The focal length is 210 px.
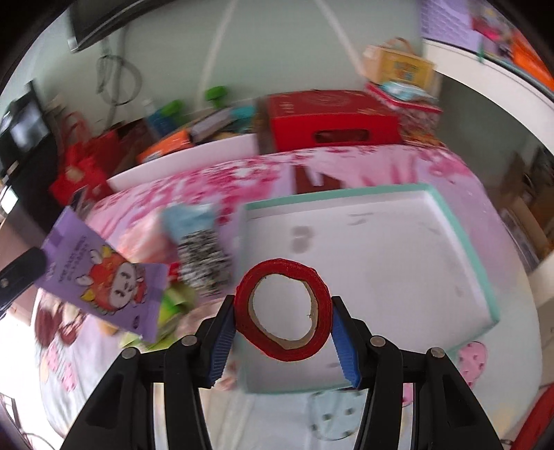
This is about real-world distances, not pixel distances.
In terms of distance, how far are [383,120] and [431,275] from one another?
40.5 cm

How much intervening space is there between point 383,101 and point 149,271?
0.674 meters

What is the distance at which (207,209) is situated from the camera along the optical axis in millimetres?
279

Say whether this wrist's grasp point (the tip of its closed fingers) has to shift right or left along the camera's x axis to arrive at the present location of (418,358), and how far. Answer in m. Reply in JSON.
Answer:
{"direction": "right", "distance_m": 0.057}

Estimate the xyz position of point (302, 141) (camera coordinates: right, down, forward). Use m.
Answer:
(0.051, -0.236, 0.449)

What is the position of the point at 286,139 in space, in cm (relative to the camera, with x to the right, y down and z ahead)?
(1.5, -23.8, 44.3)

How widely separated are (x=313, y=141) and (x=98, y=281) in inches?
18.86

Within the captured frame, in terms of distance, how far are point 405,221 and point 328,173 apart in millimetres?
151

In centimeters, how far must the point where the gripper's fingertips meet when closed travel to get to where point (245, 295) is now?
3.0

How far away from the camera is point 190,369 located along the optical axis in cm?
6.3

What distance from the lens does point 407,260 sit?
0.230 meters

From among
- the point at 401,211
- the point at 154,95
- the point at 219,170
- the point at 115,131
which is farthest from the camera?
the point at 154,95

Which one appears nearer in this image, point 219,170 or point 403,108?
point 219,170

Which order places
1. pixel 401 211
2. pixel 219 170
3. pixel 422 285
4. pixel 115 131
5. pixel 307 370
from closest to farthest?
pixel 307 370 → pixel 422 285 → pixel 401 211 → pixel 219 170 → pixel 115 131

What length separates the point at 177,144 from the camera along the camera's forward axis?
1.270 feet

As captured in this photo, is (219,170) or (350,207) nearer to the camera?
(350,207)

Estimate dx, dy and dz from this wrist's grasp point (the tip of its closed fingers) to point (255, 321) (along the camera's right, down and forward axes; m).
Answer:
(-0.015, 0.005, -0.019)

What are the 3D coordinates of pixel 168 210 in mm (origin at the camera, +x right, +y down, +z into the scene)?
(-157, -47, 266)

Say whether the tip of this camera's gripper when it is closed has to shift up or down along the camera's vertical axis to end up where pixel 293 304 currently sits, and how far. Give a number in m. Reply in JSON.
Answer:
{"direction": "down", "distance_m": 0.028}

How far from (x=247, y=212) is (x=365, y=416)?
268mm

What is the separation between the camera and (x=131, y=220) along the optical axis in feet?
1.116

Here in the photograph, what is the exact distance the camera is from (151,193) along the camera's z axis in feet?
1.241

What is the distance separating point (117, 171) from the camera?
445 millimetres

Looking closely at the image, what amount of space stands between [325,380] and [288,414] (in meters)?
0.051

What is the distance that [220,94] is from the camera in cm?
50.1

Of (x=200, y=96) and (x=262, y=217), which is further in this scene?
(x=200, y=96)

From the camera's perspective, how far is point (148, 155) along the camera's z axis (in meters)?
0.447
